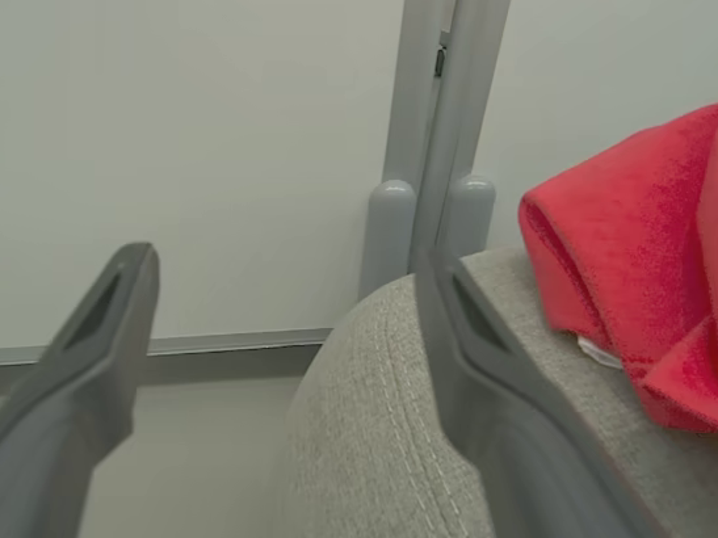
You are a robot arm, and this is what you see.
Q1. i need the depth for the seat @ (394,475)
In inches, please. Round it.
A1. 8 inches

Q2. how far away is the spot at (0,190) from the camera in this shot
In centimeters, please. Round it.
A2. 45 centimeters

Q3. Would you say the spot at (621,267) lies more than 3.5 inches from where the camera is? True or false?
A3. true

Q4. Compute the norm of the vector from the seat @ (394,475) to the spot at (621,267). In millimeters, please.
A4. 92 millimeters

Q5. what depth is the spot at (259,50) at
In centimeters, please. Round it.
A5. 44 centimeters

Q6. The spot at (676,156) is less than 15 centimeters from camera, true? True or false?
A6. false

